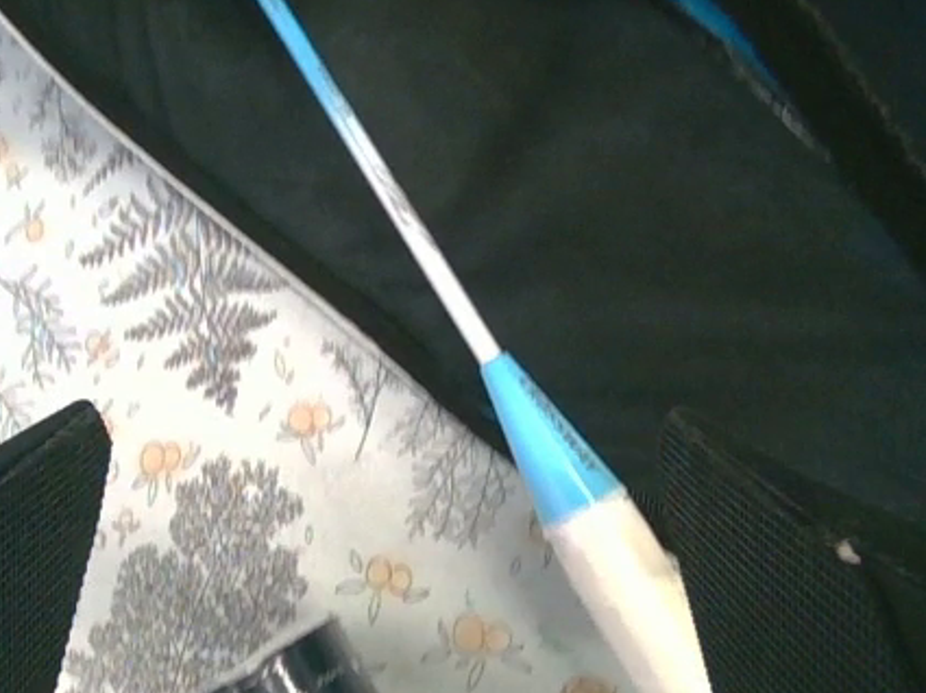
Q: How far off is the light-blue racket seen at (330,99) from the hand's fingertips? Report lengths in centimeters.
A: Close to 22 cm.
